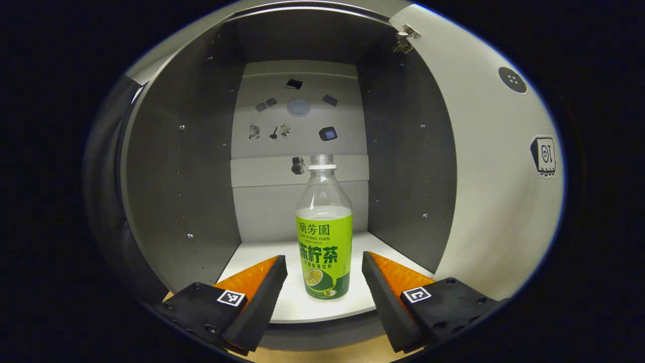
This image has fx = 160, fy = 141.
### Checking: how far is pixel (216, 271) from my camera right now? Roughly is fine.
Roughly 195 millimetres.

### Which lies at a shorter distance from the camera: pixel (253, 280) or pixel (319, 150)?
Pixel (253, 280).

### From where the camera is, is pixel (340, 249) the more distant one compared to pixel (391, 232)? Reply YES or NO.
NO.

